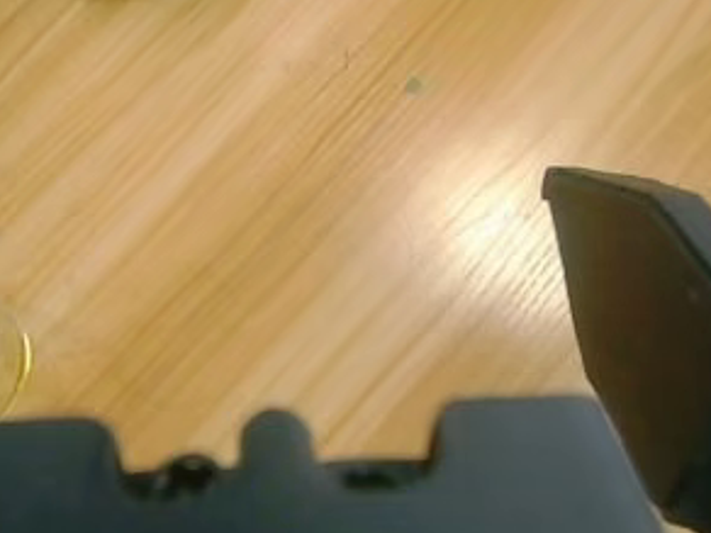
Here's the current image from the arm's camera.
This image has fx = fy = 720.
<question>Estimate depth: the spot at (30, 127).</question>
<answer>Around 30.3 cm.</answer>
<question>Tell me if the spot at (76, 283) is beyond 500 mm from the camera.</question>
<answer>No.</answer>
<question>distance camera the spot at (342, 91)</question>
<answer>Its depth is about 32.3 cm.</answer>
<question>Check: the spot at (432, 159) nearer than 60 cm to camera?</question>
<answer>Yes.</answer>
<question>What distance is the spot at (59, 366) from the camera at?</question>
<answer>29.0 cm or so.</answer>
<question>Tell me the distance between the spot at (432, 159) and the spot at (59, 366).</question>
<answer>18.3 cm or so.</answer>
